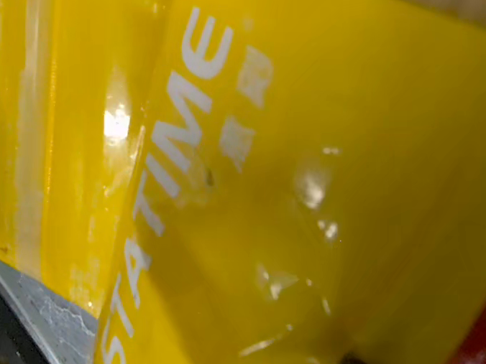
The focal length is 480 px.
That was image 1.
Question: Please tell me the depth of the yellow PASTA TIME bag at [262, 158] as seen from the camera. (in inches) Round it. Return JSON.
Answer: {"value_in": 4}

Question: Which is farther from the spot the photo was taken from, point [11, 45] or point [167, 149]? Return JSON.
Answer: {"value": "point [11, 45]"}

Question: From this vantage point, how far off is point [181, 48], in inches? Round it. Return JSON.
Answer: {"value_in": 4}

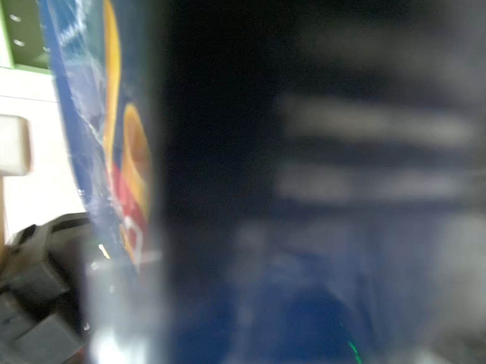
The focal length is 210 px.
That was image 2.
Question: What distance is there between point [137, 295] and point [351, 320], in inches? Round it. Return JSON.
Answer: {"value_in": 3}

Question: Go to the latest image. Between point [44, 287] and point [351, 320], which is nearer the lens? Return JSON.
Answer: {"value": "point [351, 320]"}

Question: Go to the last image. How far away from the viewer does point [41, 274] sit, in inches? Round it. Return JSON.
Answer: {"value_in": 4}

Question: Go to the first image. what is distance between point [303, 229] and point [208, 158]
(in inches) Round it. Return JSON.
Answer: {"value_in": 1}

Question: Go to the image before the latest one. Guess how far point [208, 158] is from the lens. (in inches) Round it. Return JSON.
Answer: {"value_in": 4}

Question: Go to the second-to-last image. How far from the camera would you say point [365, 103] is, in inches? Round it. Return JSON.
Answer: {"value_in": 3}

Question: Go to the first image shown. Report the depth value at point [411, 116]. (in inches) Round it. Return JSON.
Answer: {"value_in": 3}

